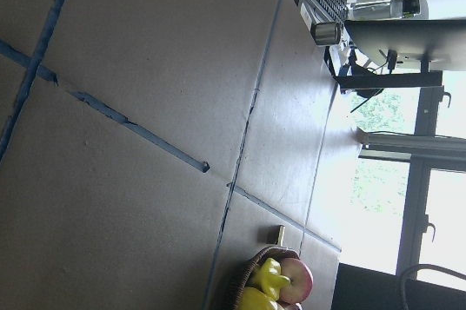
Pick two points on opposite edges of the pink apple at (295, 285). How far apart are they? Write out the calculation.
Real span ~ 7.9 cm
Opposite edges: (295, 302), (296, 259)
Apparent span = sqrt((296 - 295)**2 + (302 - 259)**2) = 43 px
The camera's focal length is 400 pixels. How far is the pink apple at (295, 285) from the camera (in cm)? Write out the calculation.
Distance = focal length * real span / apparent span = 400 * 7.9 / 43 = 73.5 cm
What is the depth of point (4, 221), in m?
0.337
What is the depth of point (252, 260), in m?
0.670
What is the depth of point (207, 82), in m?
0.571
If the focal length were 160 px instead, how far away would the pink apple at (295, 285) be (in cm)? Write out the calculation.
Distance = focal length * real span / apparent span = 160 * 7.9 / 43 = 29.4 cm
